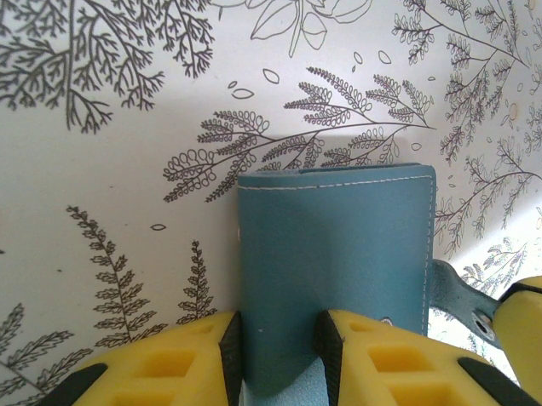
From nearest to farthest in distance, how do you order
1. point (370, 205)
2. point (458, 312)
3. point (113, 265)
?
1. point (113, 265)
2. point (370, 205)
3. point (458, 312)

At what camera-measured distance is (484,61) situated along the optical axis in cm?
15.0

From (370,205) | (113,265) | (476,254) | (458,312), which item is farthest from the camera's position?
(476,254)

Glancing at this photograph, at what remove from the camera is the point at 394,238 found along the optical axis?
10.4 centimetres

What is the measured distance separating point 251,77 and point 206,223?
0.130 feet

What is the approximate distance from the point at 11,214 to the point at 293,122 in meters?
0.069

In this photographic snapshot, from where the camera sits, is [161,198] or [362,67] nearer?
[161,198]

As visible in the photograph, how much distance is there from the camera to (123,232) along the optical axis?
0.074 metres

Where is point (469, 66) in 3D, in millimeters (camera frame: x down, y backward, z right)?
(-60, -144, 87)

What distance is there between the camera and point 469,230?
0.536 ft

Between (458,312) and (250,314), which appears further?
(458,312)

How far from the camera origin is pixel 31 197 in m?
0.064

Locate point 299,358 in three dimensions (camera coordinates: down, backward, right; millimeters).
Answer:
(43, -91, 8)

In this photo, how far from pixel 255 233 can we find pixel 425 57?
3.94 inches

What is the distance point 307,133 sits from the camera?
0.099m

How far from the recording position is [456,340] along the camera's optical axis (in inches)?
6.79

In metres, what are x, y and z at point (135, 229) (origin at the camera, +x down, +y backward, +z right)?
(0.006, -0.075, -0.031)

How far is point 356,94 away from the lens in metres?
0.108

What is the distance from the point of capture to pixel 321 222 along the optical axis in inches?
3.38

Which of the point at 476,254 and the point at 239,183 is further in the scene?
the point at 476,254

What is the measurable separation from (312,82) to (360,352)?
7.3 cm

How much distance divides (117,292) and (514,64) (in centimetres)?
20.4

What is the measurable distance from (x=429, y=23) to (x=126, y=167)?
0.396ft
